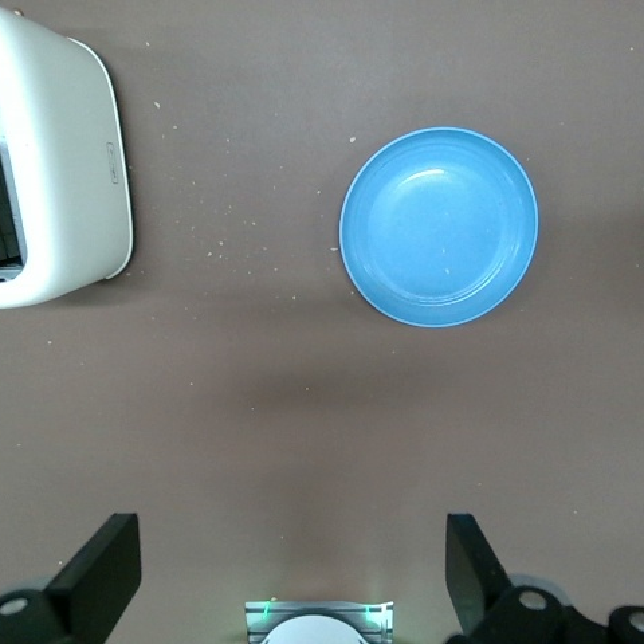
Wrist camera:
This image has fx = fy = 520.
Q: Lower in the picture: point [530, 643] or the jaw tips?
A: Point [530, 643].
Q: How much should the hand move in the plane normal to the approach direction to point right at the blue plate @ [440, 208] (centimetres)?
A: Right 12.5 centimetres and up 15.1 centimetres.
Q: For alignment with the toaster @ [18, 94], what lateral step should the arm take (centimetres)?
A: Left 20.9 centimetres.
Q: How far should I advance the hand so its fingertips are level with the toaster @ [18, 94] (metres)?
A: 0.218 metres.
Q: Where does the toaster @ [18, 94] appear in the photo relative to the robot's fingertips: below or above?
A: Above.
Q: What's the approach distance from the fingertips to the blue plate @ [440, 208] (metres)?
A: 0.381 metres.
